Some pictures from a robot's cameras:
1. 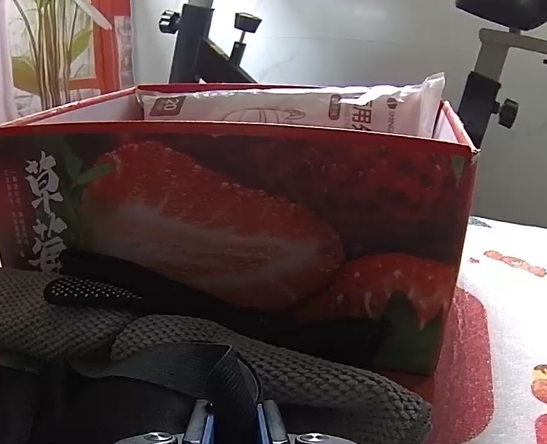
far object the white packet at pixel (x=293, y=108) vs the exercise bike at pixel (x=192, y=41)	The exercise bike
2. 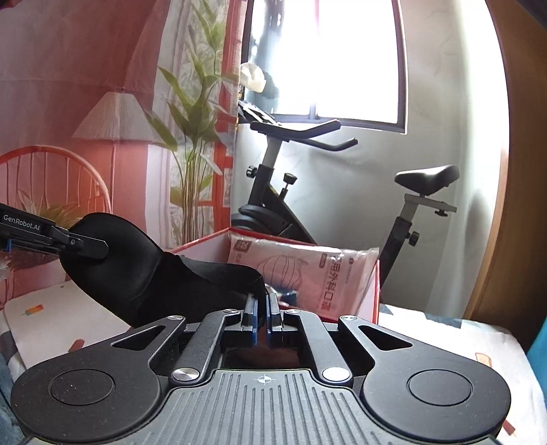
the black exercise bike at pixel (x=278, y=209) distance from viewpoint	1.029 m
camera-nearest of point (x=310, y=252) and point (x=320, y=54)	Point (x=310, y=252)
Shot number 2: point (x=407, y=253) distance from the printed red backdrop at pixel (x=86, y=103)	1.304 m
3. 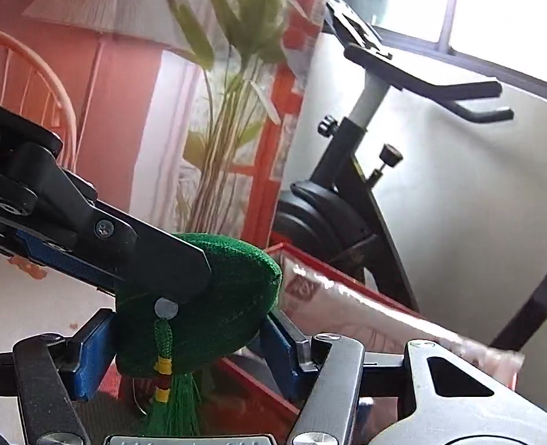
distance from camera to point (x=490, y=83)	0.617 m
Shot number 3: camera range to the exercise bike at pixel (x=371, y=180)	0.977 m
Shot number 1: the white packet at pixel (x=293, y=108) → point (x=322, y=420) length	0.286 m
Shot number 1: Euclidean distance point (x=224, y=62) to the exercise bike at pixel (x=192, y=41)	0.085 m
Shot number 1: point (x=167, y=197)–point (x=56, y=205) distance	0.080 m
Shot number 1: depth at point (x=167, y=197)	0.263 m
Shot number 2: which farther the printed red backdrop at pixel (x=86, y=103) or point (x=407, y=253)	Point (x=407, y=253)
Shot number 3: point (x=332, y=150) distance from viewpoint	1.013 m
